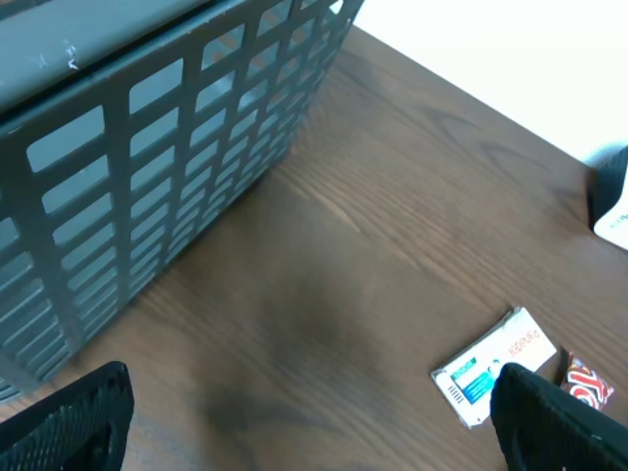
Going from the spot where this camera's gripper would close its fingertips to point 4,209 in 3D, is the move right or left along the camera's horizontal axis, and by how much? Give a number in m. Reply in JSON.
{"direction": "left", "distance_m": 0.085}

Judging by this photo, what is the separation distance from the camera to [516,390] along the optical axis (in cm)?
8.6

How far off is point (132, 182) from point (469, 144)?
0.488 m

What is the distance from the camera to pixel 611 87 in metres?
0.548

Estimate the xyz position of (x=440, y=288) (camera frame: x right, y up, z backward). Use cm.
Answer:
(12.8, -5.4, -43.1)

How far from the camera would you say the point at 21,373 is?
8.92 inches

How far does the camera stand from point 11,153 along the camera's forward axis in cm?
9.6

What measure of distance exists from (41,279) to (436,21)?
1.959ft

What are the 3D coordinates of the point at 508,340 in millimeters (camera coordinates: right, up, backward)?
(177, -96, -387)

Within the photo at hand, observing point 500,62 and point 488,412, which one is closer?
point 488,412

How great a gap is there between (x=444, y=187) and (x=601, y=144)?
277 mm

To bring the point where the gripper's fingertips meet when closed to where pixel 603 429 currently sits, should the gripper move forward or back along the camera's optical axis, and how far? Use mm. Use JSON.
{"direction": "back", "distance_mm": 31}

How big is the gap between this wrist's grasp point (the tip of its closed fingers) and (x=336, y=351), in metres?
0.277

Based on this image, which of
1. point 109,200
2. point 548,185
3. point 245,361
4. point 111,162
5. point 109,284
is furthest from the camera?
point 548,185

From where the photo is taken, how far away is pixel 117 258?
228 mm

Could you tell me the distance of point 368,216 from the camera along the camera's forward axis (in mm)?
454

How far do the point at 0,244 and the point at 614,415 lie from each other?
51.1cm

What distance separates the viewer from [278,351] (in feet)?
1.143

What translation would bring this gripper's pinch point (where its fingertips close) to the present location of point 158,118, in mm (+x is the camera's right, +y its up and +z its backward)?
(-57, 78, -64)

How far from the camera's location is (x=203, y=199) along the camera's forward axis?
0.295 metres

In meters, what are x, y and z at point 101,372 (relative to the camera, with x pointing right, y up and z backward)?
(-0.043, -0.028, -0.085)

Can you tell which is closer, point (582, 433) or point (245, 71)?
point (582, 433)

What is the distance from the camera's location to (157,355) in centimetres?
31.9

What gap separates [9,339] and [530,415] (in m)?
0.202

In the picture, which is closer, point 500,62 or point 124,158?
point 124,158

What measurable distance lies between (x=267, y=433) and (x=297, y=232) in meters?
0.183

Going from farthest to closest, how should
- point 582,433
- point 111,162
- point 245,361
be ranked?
point 245,361
point 111,162
point 582,433
